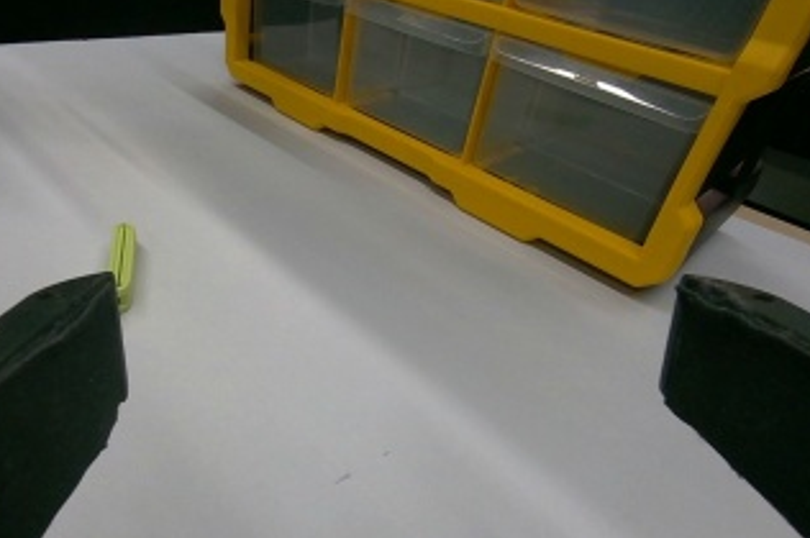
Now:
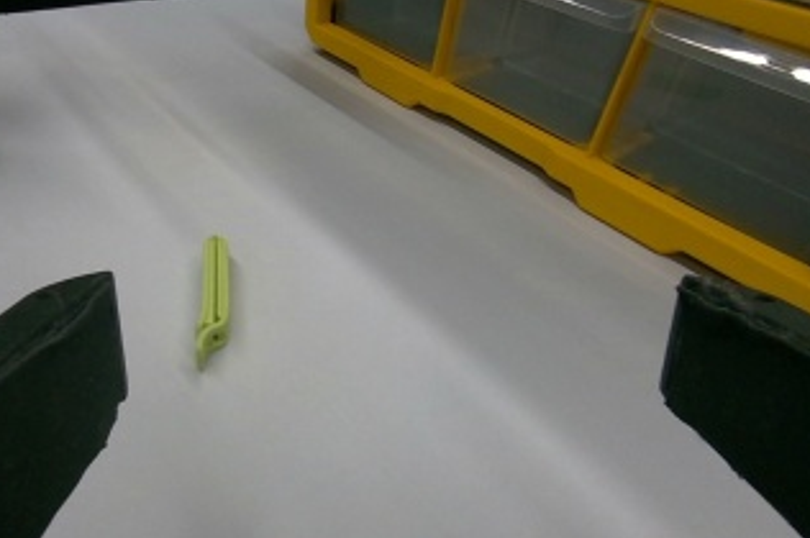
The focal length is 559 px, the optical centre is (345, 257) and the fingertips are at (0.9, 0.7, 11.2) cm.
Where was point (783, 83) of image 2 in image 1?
[594, 92]
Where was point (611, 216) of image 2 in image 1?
[483, 212]
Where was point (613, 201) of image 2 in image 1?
[485, 199]
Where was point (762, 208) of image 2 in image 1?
[595, 197]
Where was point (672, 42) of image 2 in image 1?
[512, 62]
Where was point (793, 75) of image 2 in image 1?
[597, 85]
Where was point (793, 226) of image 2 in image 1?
[617, 210]
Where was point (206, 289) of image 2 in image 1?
[112, 263]
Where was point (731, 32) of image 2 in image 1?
[555, 53]
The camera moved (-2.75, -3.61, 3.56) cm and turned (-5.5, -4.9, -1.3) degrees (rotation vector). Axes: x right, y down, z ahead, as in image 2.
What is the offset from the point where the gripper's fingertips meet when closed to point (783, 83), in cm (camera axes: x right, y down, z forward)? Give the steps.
Match in image 1: (594, 92)
Lens distortion: small
With the camera's turn undone = (594, 92) rotated by (5.5, 4.9, 1.3) degrees = (668, 30)
Parallax in x = 668 - 783 = -115 px
Pixels from centre = 668 - 345 = 323 px
Depth = (focal length * move right - pixels from centre * move ahead) / parallax = (559 * (-2.75) - 323 * 3.56) / (-115) = (-1537.25 - 1149.88) / (-115) = -2687.13 / (-115) = 23.4 cm
Right of the camera: about 18.5 cm
Down from the camera: about -7.4 cm
From the fingertips = (right, down, depth) - fingertips = (18.5, -7.4, 23.4) - (0.9, 0.7, 11.2) = (17.6, -8.1, 12.2) cm
Is that point where the fingertips would close? no
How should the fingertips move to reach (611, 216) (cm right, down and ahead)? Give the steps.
Match in image 1: (483, 212)
Lens distortion: small
With the camera's turn undone = (483, 212) rotated by (5.5, 4.9, 1.3) degrees = (539, 159)
Parallax in x = 539 - 611 = -72 px
Pixels from centre = 539 - 345 = 194 px
Depth = (focal length * move right - pixels from centre * move ahead) / parallax = (559 * (-2.75) - 194 * 3.56) / (-72) = (-1537.25 - 690.64) / (-72) = -2227.89 / (-72) = 30.9 cm
Right of the camera = (x - centre x) * depth / focal length = (611 - 345) * 30.9 / 559 = 14.7 cm
Down from the camera = (y - centre y) * depth / focal length = (216 - 257) * 30.9 / 559 = -2.3 cm
From the fingertips = (right, down, depth) - fingertips = (14.7, -2.3, 30.9) - (0.9, 0.7, 11.2) = (13.8, -3.0, 19.7) cm
Is that point where the fingertips would close? no
